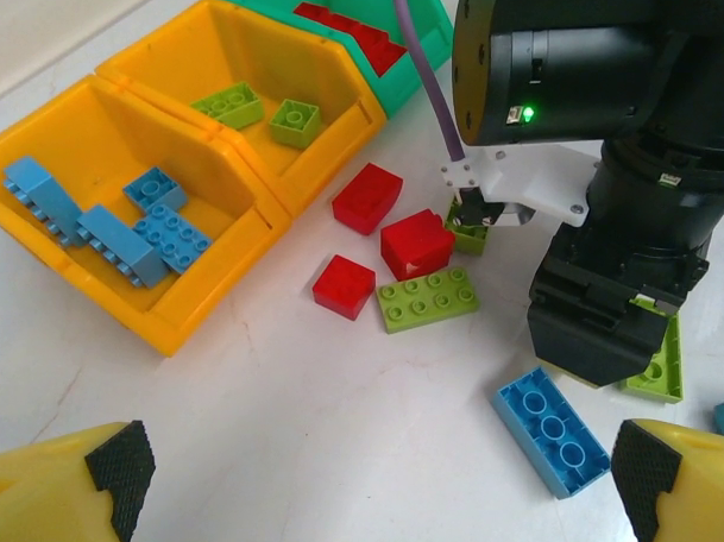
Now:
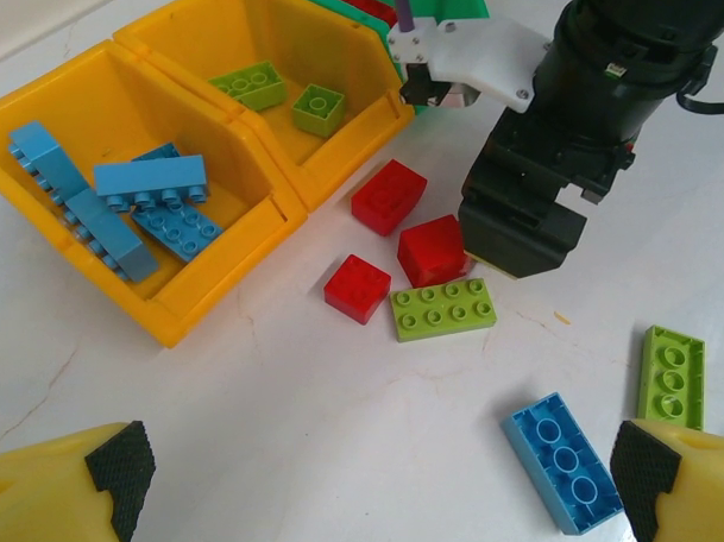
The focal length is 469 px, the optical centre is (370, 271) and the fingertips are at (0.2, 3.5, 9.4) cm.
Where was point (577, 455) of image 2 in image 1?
[563, 423]
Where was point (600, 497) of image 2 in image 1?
[589, 460]
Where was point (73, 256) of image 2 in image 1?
[71, 275]
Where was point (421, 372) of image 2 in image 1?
[411, 359]
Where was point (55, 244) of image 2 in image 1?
[54, 266]
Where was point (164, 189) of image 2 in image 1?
[155, 209]
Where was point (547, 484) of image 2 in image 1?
[537, 452]
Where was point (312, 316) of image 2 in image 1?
[303, 316]
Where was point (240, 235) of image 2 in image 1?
[229, 246]
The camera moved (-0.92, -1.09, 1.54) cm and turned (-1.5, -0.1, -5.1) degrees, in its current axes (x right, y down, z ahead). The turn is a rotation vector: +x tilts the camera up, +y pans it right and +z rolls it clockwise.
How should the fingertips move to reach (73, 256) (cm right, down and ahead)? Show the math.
In image 1: (71, 275)
Lens distortion: small
Without the rotation = (71, 275) rotated by (1.5, 0.1, 5.1) degrees = (73, 236)
Parallax in y = 236 - 256 = -20 px
Pixels from centre = 236 - 271 = -35 px
Depth = (focal length * move down - pixels from centre * move ahead) / parallax = (469 * (-1.09) - (-35) * 1.54) / (-20) = (-511.21 - (-53.9)) / (-20) = -457.31 / (-20) = 22.9 cm
Right of the camera ~ -14.7 cm
Down from the camera ~ -0.8 cm
Offset = (right, down, depth) - fingertips = (-14.7, -0.8, 22.9) - (0.2, 3.5, 9.4) = (-14.9, -4.3, 13.5) cm
Would closing now pinch that exact spot? no
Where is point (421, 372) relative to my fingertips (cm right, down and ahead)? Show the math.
In image 1: (411, 359)
Lens distortion: small
Without the rotation = (411, 359) rotated by (1.5, 0.1, 5.1) degrees = (404, 350)
Parallax in y = 350 - 372 = -22 px
Pixels from centre = 350 - 271 = 79 px
Depth = (focal length * move down - pixels from centre * move ahead) / parallax = (469 * (-1.09) - 79 * 1.54) / (-22) = (-511.21 - 121.66) / (-22) = -632.87 / (-22) = 28.8 cm
Right of the camera = (x - centre x) * depth / focal length = (421 - 370) * 28.8 / 469 = 3.1 cm
Down from the camera = (y - centre y) * depth / focal length = (372 - 271) * 28.8 / 469 = 6.2 cm
Offset = (right, down, depth) - fingertips = (3.1, 6.2, 28.8) - (0.2, 3.5, 9.4) = (2.9, 2.7, 19.4) cm
Would closing now pinch that exact spot? no
